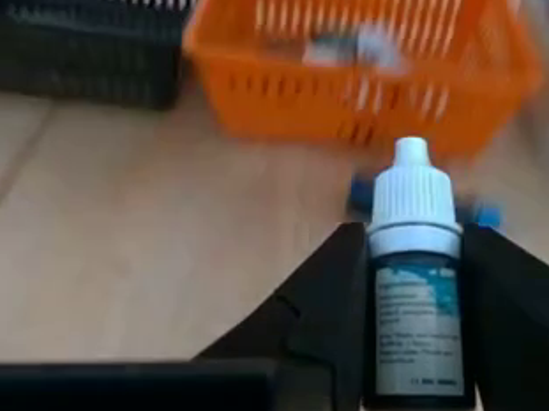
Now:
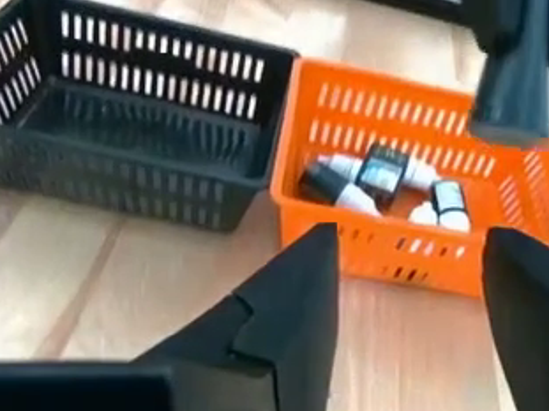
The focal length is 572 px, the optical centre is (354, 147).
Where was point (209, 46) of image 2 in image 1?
out of view
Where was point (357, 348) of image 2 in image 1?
[298, 205]
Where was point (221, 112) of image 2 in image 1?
[164, 5]
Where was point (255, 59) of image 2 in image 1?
out of view
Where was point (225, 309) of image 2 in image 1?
on the gripper
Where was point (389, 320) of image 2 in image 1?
[333, 178]
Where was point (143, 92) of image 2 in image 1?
out of view
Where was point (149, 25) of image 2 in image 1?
out of view
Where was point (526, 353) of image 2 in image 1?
on the gripper
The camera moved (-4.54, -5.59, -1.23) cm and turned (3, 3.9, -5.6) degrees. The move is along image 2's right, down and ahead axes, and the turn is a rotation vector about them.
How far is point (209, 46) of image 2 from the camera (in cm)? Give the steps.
Match in image 1: out of view, so can't triangulate
Estimated depth ≈ 31.8 cm
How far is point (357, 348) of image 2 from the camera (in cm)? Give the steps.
Match in image 1: (298, 205)
Lens distortion: small
Corrected for the turn = (298, 205) rotated by (-3, -3.9, 5.6) degrees = (251, 228)
Shift in y = 228 − 348 = -120 px
Pixels from centre = 228 − 147 = 81 px
Depth = (focal length × move down − pixels from centre × move ahead) / shift = (572 × (-5.59) − 81 × (-1.23)) / (-120) = (-3197.48 − (-99.63)) / (-120) = -3097.85 / (-120) = 25.8 cm
